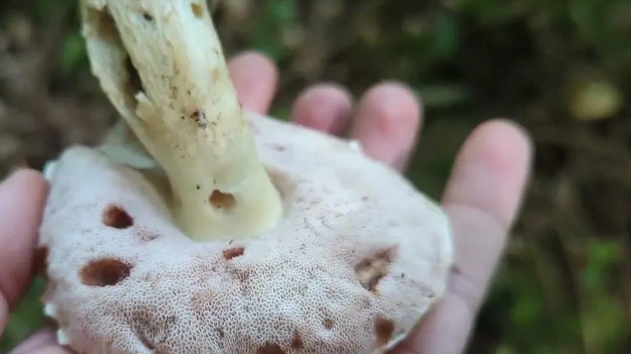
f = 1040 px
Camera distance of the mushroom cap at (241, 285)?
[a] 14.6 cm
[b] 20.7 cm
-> b
